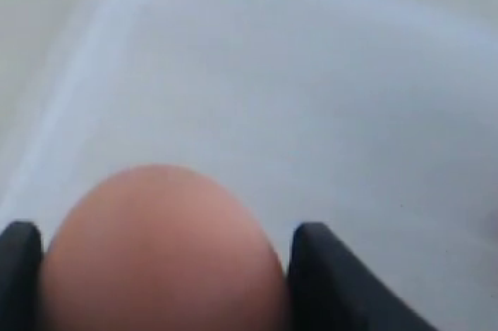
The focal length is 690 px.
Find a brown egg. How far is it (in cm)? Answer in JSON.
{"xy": [164, 292], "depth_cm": 9.3}
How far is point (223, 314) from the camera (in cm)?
9.3
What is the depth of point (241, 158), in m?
0.270
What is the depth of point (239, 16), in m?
0.297
